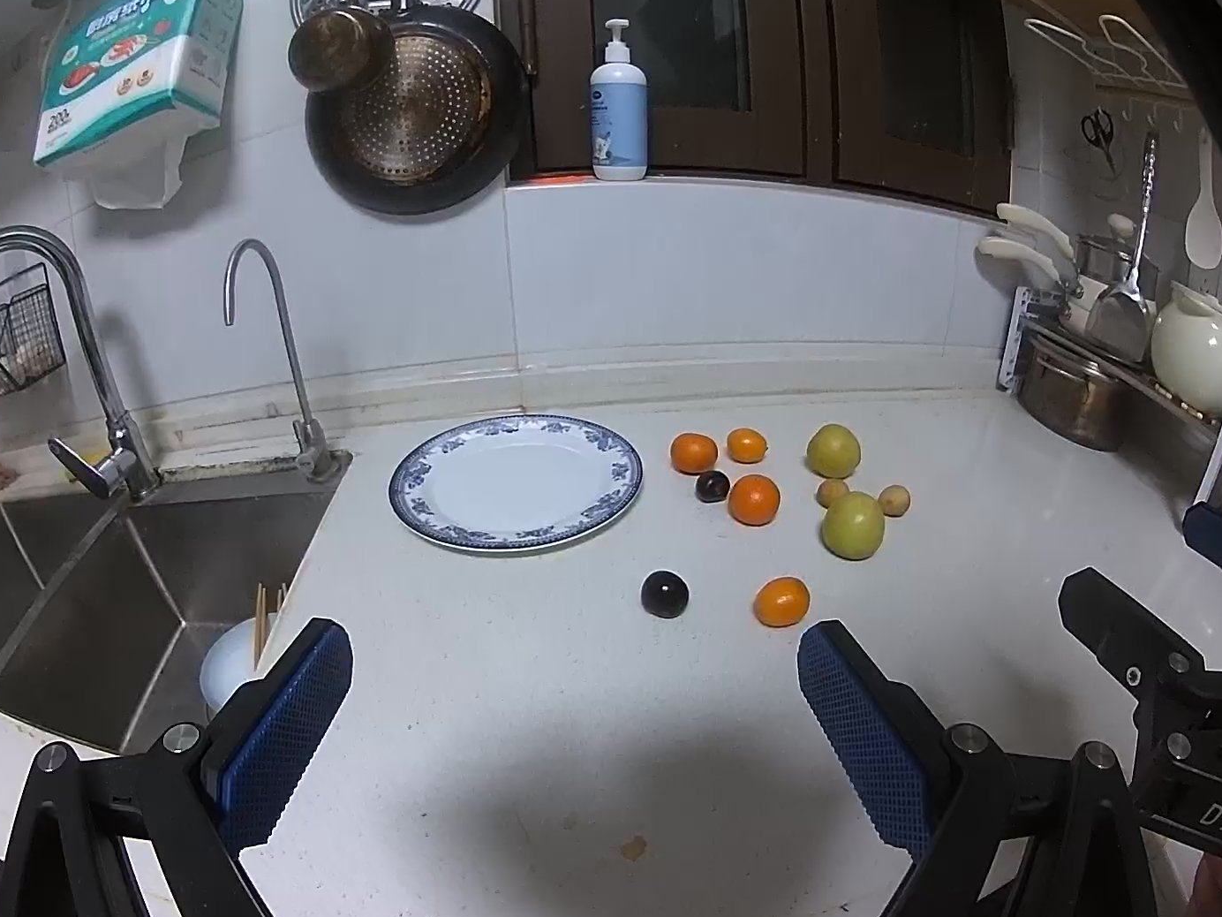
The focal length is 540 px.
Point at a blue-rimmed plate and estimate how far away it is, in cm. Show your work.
Position in the image: (504, 481)
Endpoints: (390, 482), (640, 482)
Size in the image = 640 - 390 = 250 px
Actual size: about 21.2 cm
Distance from the camera = focal length * actual size / size in the image = 540 * 21.2 / 250 = 45.8 cm
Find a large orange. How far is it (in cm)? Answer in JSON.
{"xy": [755, 496], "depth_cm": 38.3}
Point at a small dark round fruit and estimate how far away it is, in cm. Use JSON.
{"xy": [667, 593], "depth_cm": 31.5}
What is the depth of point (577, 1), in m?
0.432
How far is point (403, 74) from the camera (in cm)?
37.8
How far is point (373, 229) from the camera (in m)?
0.491
